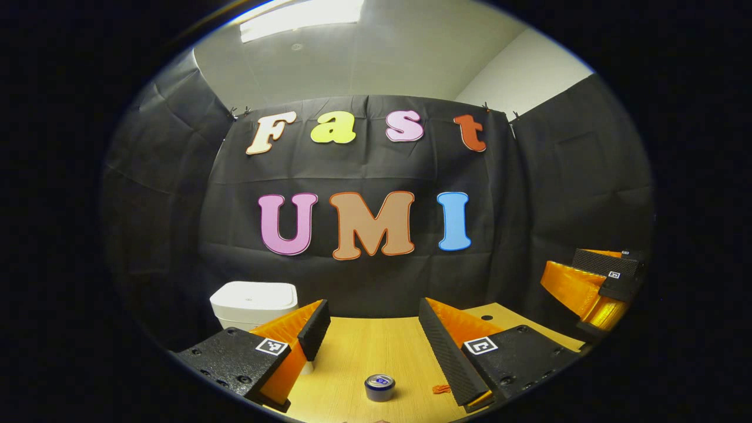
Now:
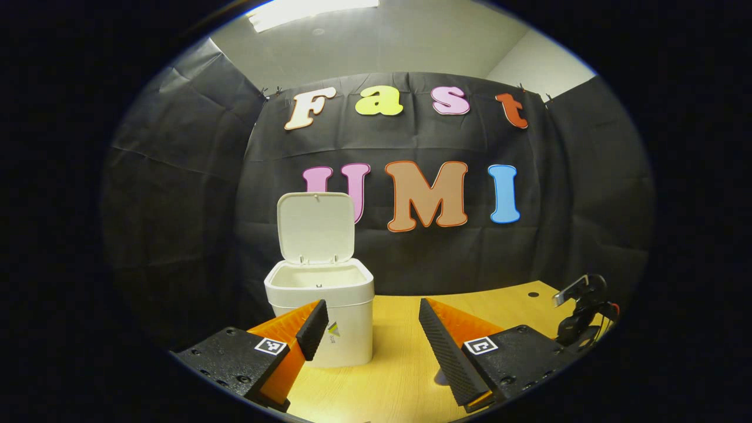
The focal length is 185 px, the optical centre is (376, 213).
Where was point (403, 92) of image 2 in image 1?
[359, 118]
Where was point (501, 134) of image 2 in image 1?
[454, 160]
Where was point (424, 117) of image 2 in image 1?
[375, 145]
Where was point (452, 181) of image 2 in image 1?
[397, 211]
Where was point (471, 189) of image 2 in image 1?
[418, 218]
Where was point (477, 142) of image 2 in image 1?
[427, 170]
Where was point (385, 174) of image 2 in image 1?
[330, 205]
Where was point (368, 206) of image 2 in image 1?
[316, 235]
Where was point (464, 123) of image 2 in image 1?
[415, 150]
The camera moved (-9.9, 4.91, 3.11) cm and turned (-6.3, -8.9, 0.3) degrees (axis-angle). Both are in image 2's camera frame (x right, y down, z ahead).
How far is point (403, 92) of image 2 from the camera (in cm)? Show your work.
Same point in image 1: (359, 118)
Lens distortion: too large to triangulate
Estimated depth ≈ 71.0 cm
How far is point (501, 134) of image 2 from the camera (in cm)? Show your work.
Same point in image 1: (454, 160)
Lens distortion: too large to triangulate
Estimated depth ≈ 61.2 cm
